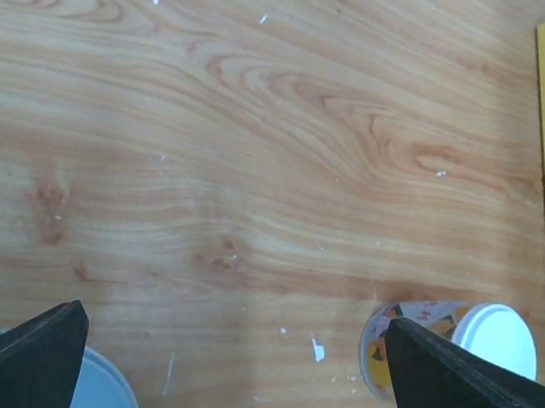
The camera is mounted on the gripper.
What's the sideways direction that gets the gripper in line with the white plastic lid at (492, 332)? right
Quick check: if the gripper pushes 4 cm straight ahead, do the fingertips go beyond the white plastic lid at (492, 332)? Write 1 for yes and 0 for no. 0
